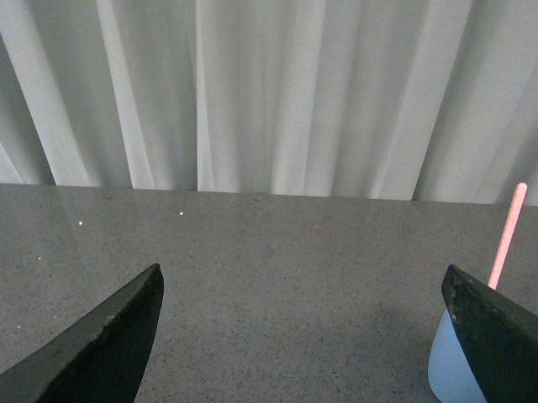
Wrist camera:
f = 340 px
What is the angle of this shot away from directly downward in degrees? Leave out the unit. 59
